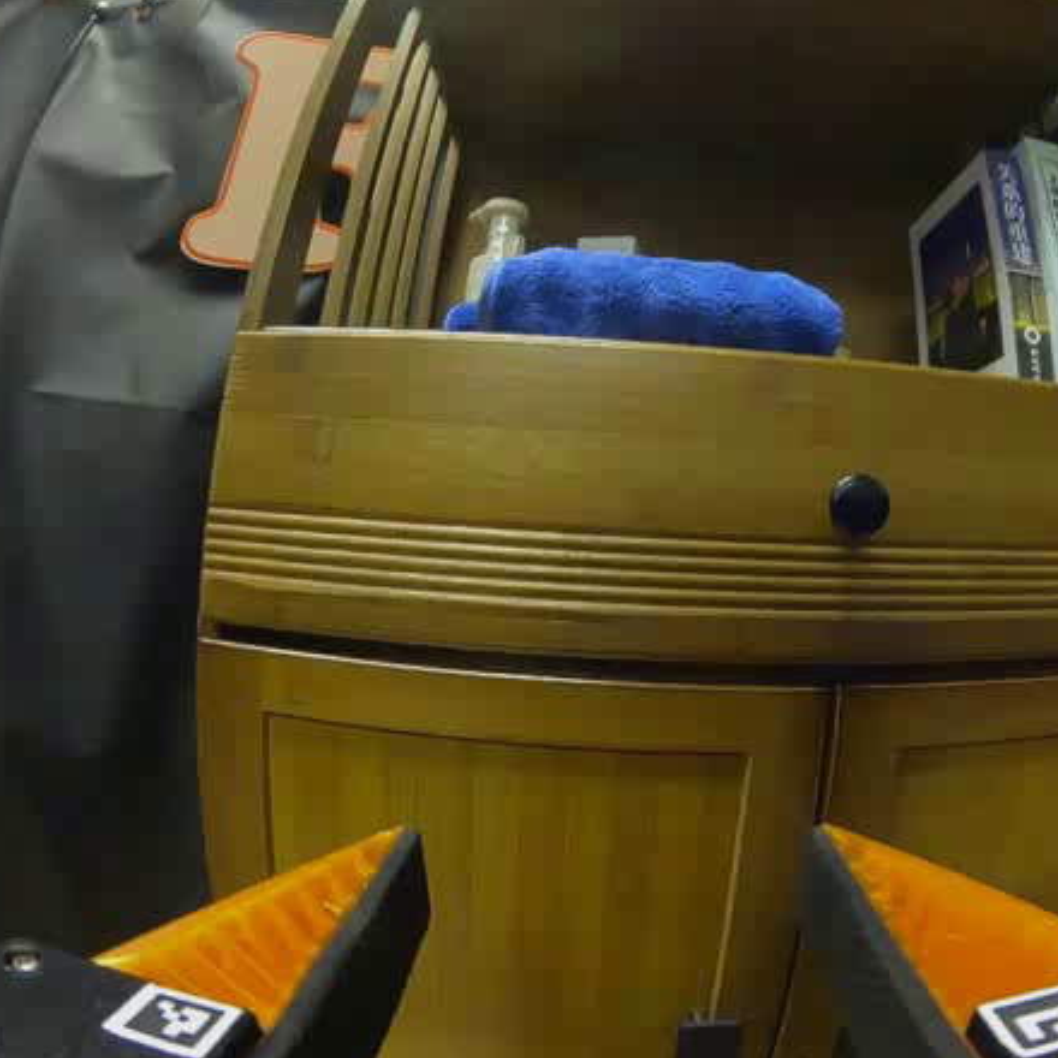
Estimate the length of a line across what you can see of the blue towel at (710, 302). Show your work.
Actual size: about 17.6 cm
Opposite edges: (484, 287), (839, 311)
Size in the image = sqrt((839 - 484)^2 + (311 - 287)^2) = 356 px
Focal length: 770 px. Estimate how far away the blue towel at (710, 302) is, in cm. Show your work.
Depth = focal length * actual size / size in the image = 770 * 17.6 / 356 = 38.1 cm
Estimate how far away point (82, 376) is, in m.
0.566
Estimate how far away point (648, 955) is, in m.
0.281
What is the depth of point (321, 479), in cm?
29.8
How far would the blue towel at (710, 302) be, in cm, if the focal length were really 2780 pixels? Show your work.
Depth = focal length * actual size / size in the image = 2780 * 17.6 / 356 = 137.4 cm
